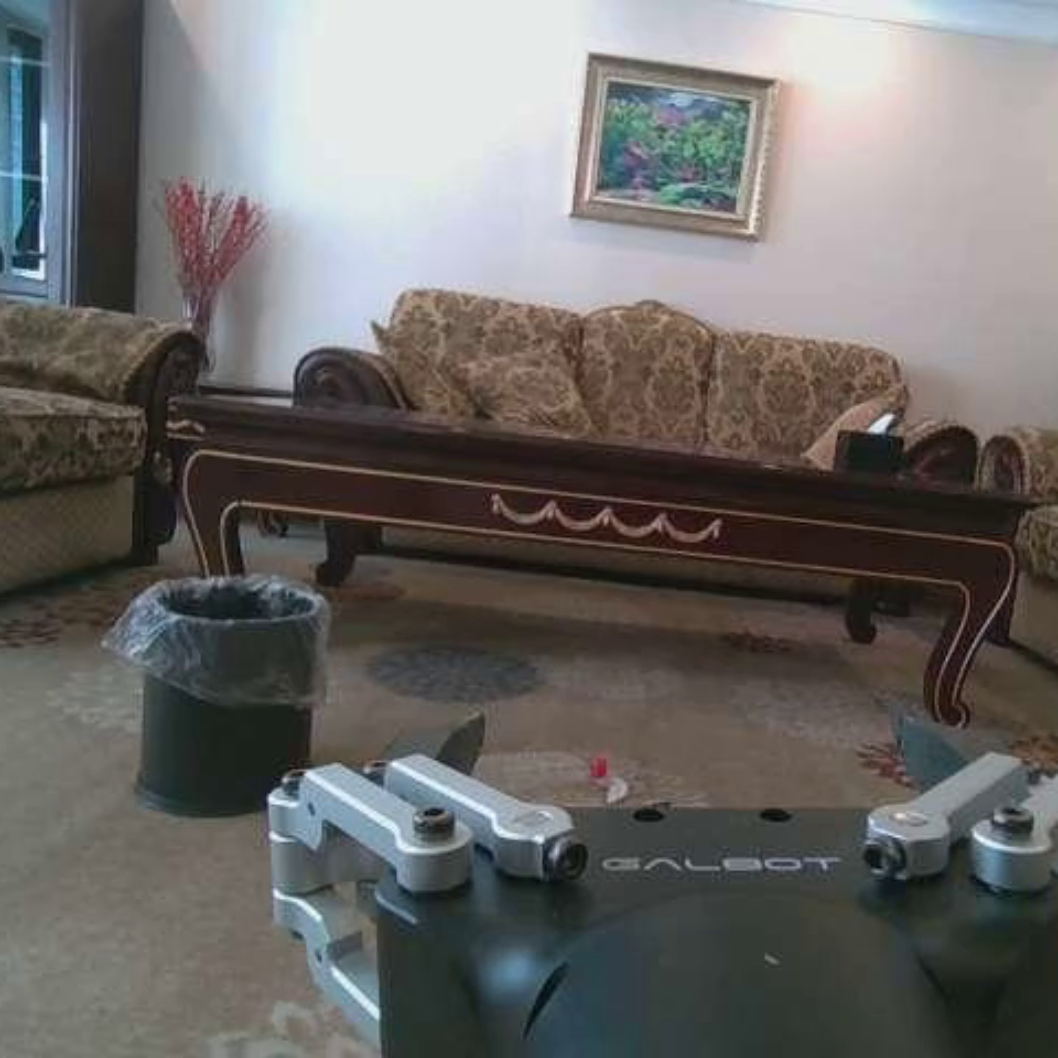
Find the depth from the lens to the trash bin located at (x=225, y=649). around 1055 mm
